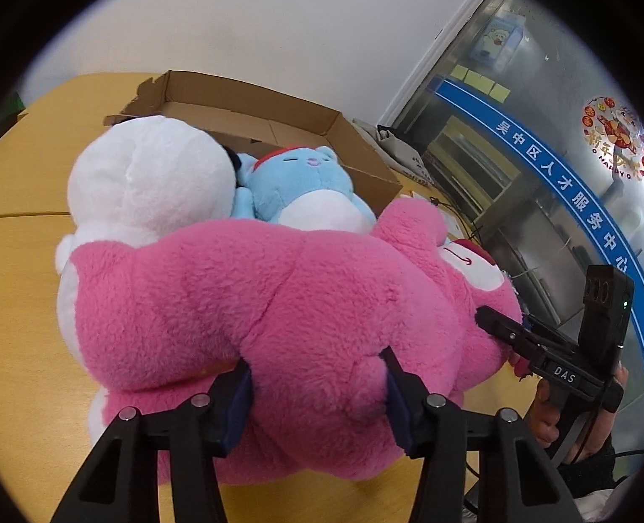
<question>Camera distance of the spot at pixel (470, 234)?</question>
<answer>about 766 millimetres</answer>
<question>camera to the spot at pixel (122, 194) distance pls</question>
<answer>about 138 millimetres</answer>
<question>In this photo, does the spot at pixel (216, 100) lie less than 300 millimetres from the point the shot was taken from?</question>
<answer>no</answer>
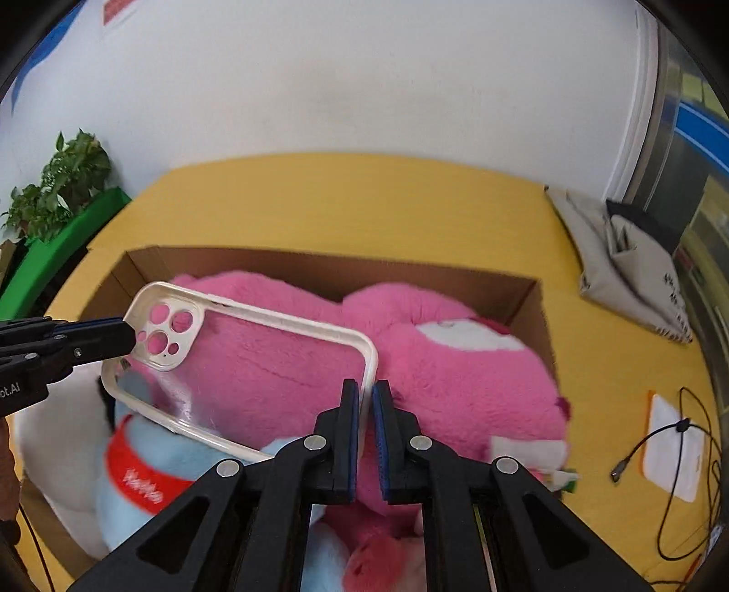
<question>Camera distance of the spot at pixel (391, 463)?</question>
<answer>about 71 millimetres</answer>
<question>camera to the spot at pixel (553, 325) distance pls</question>
<answer>about 282 millimetres</answer>
<question>In this photo, does the spot at pixel (591, 300) lie less than 100 millimetres from the point the shot was taken from?</question>
<answer>no</answer>
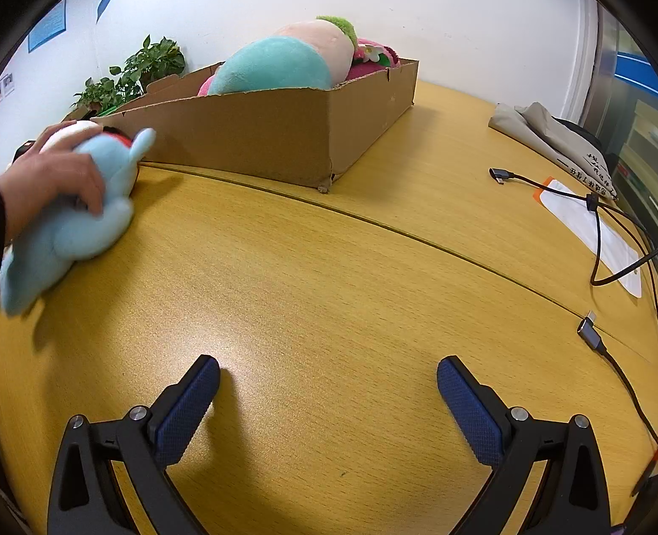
<question>Camera distance of the spot at pixel (170, 341)?</question>
<answer>about 121 millimetres</answer>
<question>camera to the spot at pixel (247, 205) distance pls</question>
<answer>about 194 millimetres</answer>
<question>In this photo, does the spot at pixel (230, 102) lie less than 100 millimetres from the point the shot was taken from?</question>
<answer>no</answer>
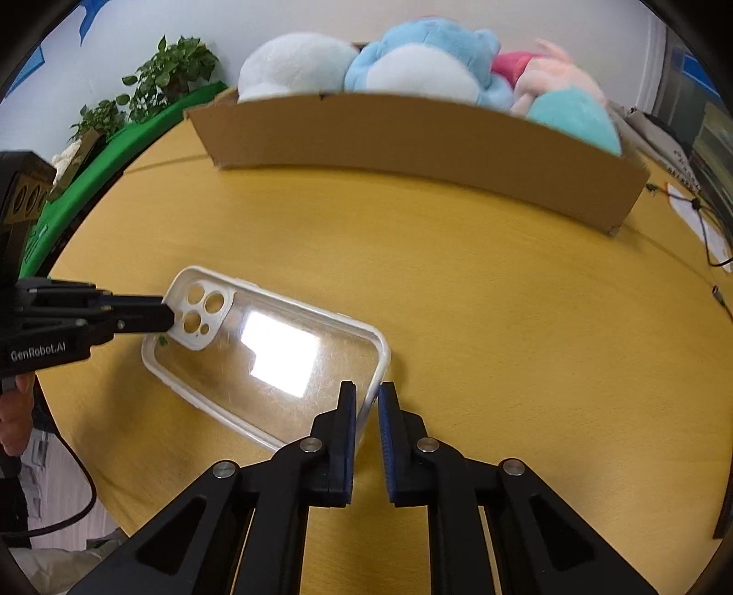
<question>Camera distance of the spot at pixel (356, 342)?</question>
<answer>about 152 millimetres</answer>
<question>camera to the spot at pixel (540, 445) distance pls</question>
<answer>about 114 millimetres</answer>
<question>In this photo, does the spot at pixel (295, 407) lie less than 200 millimetres from the point the shot was taken from?</question>
<answer>yes</answer>
